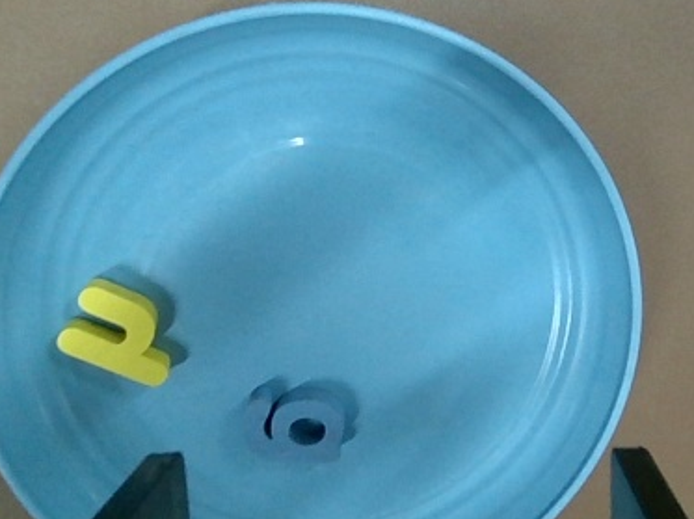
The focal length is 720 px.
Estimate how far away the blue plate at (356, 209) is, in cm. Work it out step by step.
Actual size ≈ 19.4 cm
Opposite edges: (26, 141), (580, 483)
Apparent size = √((580 - 26)² + (483 - 141)²) = 651 px
Depth = focal length × actual size / apparent size = 720 × 19.4 / 651 = 21.5 cm
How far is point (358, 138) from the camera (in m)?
0.222
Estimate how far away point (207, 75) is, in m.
0.204
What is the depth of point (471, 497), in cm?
25.0
